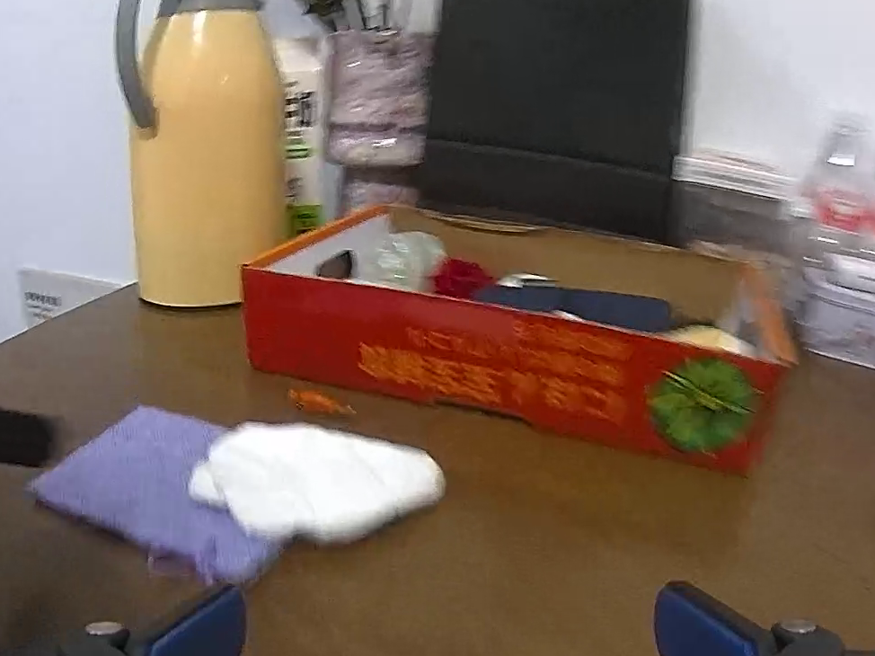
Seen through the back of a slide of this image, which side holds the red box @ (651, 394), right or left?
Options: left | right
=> left
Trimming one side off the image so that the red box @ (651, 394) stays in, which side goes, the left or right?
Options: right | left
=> left
